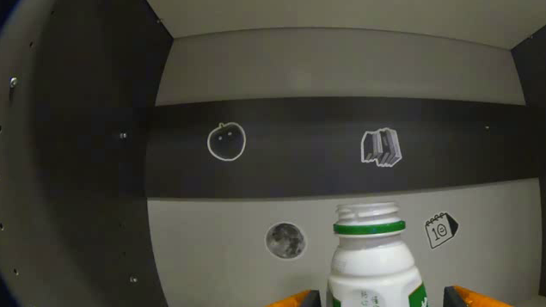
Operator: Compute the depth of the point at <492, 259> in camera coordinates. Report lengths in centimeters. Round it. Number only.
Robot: 24
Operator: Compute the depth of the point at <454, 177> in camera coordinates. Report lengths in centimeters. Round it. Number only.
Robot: 27
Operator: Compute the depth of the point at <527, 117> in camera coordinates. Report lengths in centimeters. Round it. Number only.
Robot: 26
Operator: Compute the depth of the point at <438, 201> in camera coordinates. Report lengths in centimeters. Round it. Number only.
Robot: 27
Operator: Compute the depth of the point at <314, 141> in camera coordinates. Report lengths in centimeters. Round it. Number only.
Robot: 30
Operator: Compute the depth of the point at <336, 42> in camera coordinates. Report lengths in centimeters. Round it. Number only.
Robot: 32
